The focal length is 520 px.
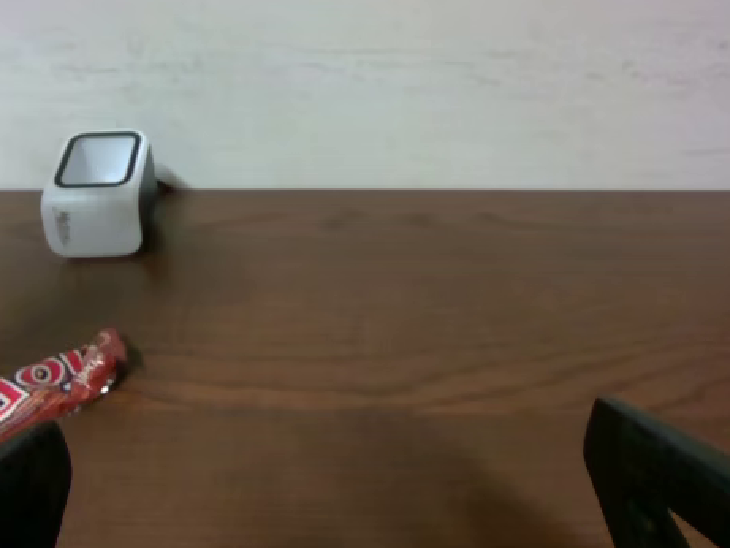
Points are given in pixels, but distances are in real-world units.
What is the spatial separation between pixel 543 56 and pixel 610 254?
21.5 cm

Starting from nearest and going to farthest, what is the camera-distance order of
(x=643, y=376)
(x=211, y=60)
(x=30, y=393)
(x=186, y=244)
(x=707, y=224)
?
(x=30, y=393) → (x=643, y=376) → (x=186, y=244) → (x=211, y=60) → (x=707, y=224)

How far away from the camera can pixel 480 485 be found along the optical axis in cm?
27.7

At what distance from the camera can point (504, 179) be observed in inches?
24.11

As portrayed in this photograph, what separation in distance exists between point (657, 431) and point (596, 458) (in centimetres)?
1.9

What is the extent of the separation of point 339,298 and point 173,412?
160 millimetres

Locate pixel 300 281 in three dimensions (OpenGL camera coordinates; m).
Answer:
(-0.056, -0.006, -0.437)

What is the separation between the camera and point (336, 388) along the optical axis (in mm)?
331

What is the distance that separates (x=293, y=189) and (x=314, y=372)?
0.313 metres

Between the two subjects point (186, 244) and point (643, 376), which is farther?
point (186, 244)

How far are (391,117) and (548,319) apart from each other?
11.10 inches

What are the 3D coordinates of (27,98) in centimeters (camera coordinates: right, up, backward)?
(-37.2, 19.3, -52.7)

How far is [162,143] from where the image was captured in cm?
56.3

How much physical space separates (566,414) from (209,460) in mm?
213

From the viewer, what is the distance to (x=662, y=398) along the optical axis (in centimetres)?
33.9

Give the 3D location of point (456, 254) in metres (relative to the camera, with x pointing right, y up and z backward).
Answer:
(0.083, 0.018, -0.484)

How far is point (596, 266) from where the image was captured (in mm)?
474

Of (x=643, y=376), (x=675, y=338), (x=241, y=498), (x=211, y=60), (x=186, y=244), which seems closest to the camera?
(x=241, y=498)

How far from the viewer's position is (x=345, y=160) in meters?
0.589

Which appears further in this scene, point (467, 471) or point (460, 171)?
point (460, 171)

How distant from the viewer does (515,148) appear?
1.947 ft

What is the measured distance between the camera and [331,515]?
25.7 centimetres

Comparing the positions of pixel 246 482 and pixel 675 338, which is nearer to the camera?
pixel 246 482
